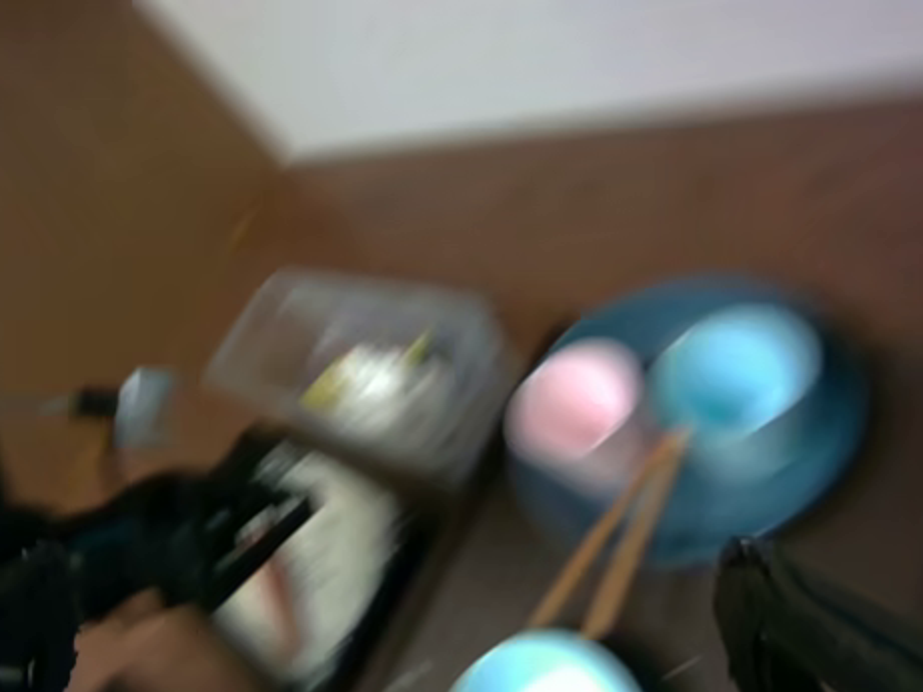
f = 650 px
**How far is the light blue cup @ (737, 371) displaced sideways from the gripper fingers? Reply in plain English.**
From here, 208 millimetres right.

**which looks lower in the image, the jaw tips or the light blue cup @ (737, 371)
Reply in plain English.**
In the image, the jaw tips appear lower than the light blue cup @ (737, 371).

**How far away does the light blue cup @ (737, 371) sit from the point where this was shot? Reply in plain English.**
381 millimetres, roughly.

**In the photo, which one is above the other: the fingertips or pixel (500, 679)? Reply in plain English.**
In the photo, the fingertips are above pixel (500, 679).

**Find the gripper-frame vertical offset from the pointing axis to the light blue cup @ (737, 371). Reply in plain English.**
Go 95 millimetres down.

